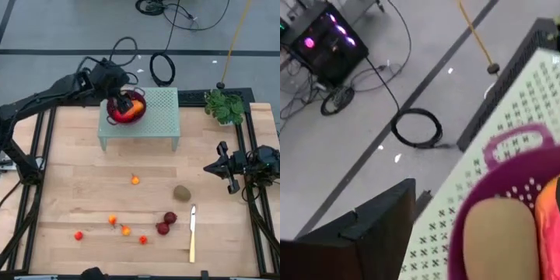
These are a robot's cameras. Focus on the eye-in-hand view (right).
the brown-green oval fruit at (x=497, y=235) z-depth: 0.15 m
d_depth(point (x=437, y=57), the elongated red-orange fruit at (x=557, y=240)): 1.76 m
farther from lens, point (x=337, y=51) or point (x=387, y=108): point (x=337, y=51)
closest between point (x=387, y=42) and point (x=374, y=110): point (x=374, y=110)
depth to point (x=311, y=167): 1.95 m
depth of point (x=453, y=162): 1.41 m
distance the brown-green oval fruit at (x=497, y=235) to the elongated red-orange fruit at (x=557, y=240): 0.04 m
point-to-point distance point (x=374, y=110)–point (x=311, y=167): 0.61 m
